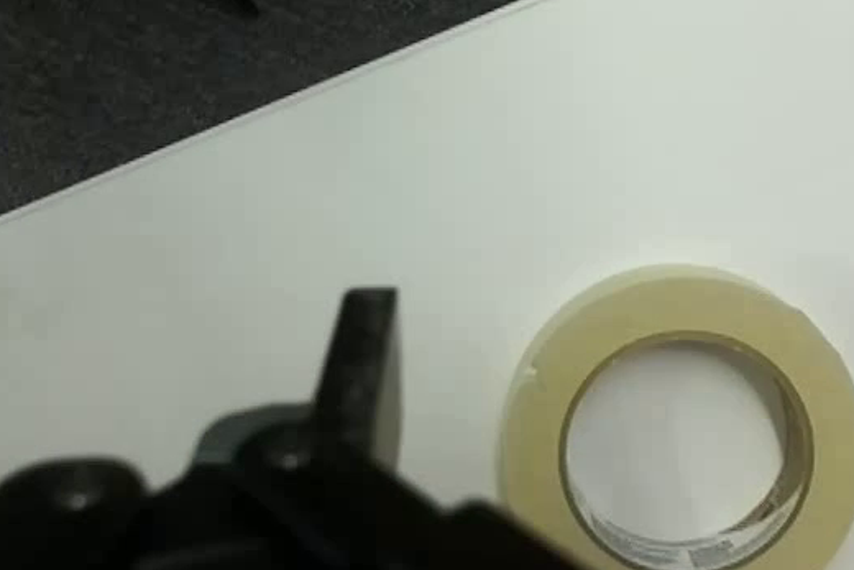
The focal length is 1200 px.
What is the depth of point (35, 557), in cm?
9.9
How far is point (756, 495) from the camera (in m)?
0.413
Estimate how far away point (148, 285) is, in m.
0.414
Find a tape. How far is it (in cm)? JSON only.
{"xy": [652, 306], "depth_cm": 39.1}
